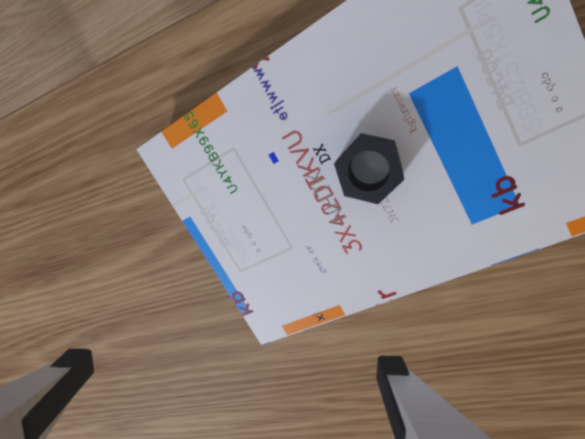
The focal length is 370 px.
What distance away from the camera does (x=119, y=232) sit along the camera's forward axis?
24.1cm

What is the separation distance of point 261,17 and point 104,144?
0.120 meters

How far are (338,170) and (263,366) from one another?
156 millimetres

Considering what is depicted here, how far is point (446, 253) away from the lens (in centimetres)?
16.8

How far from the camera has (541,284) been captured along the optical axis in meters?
0.183

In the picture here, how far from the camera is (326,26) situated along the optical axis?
0.150 m

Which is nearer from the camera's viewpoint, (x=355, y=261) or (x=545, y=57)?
(x=545, y=57)

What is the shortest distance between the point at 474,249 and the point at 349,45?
10.4 cm

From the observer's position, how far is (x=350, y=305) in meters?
0.190

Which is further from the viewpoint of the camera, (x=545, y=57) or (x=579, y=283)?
(x=579, y=283)

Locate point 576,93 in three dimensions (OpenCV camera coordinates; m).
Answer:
(0.105, -0.047, 0.136)

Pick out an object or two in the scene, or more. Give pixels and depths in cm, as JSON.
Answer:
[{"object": "nut", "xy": [366, 188], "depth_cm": 15.8}, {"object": "book", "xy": [451, 126], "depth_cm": 15.0}]

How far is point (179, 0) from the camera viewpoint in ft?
3.518

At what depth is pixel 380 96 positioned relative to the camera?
0.153m

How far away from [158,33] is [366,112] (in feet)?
0.390

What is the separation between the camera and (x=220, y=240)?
0.197 metres

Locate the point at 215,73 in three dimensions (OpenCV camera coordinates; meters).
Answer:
(-0.040, -0.075, 0.190)
